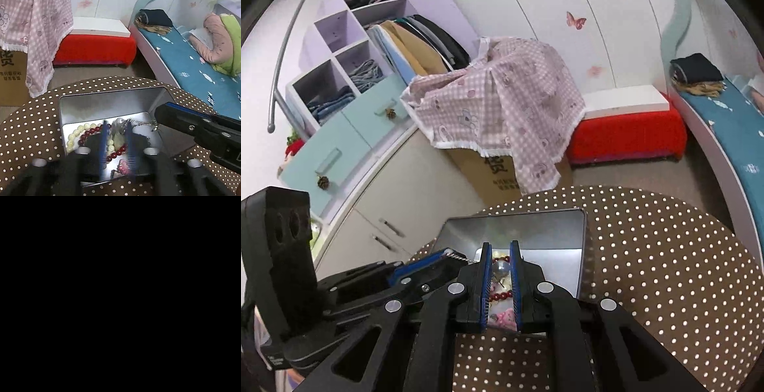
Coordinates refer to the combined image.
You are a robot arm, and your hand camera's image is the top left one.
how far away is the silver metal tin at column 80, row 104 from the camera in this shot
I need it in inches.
Looks like 6.3 inches.
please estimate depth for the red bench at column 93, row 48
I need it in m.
Around 1.127 meters.
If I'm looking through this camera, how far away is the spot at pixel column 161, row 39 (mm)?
It's 1169 millimeters away.
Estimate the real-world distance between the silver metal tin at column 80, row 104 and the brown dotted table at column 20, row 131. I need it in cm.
roughly 10.4 centimeters
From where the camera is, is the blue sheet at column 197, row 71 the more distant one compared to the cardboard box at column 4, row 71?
yep
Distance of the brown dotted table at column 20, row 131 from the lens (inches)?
6.4 inches or so.
